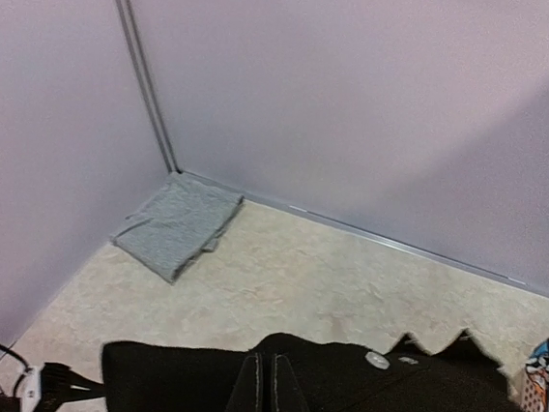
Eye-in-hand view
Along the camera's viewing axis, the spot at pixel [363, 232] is 68.3 centimeters out.
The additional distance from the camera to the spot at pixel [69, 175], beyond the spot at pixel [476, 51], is 26.4 centimeters.
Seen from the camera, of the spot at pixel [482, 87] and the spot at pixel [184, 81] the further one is the spot at pixel [184, 81].
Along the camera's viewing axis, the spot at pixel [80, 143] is 63.1 centimeters out.
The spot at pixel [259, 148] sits 70.2 centimeters from the camera.
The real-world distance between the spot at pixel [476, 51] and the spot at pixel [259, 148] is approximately 47.1 centimeters.
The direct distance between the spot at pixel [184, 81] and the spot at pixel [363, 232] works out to 51.2 centimeters.
